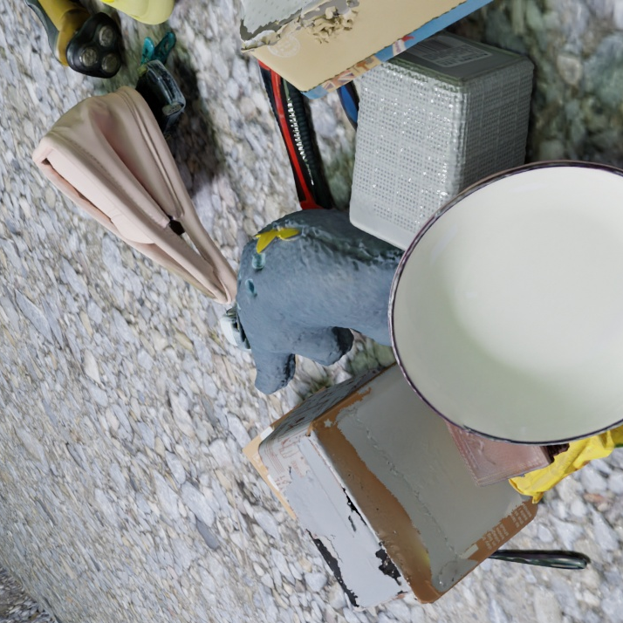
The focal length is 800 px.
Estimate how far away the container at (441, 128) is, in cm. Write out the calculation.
Edge pixels: (407, 50), (407, 247)
True size: about 12.4 cm
Size in the image = 247 - 50 = 197 px
Depth = focal length * true size / size in the image = 800 * 12.4 / 197 = 50.4 cm
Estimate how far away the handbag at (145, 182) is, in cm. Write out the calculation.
Edge pixels: (64, 114), (233, 301)
True size: about 24.8 cm
Size in the image = sqrt((233 - 64)^2 + (301 - 114)^2) = 252 px
Depth = focal length * true size / size in the image = 800 * 24.8 / 252 = 78.7 cm
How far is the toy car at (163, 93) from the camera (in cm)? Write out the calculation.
Edge pixels: (142, 65), (177, 123)
True size: about 6.3 cm
Size in the image = sqrt((177 - 142)^2 + (123 - 65)^2) = 68 px
Depth = focal length * true size / size in the image = 800 * 6.3 / 68 = 74.1 cm
